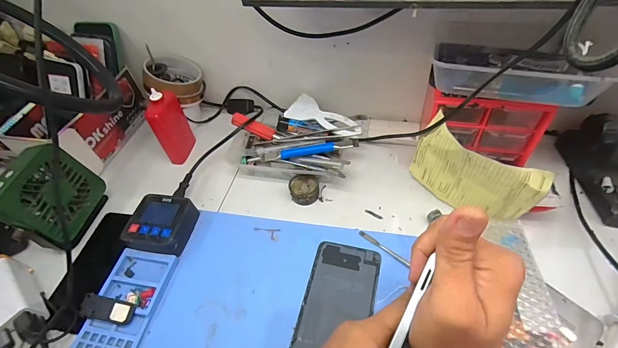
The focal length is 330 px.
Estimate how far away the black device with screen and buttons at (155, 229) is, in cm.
41.3
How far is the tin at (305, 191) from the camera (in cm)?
44.5
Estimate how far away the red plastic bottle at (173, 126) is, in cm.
47.8
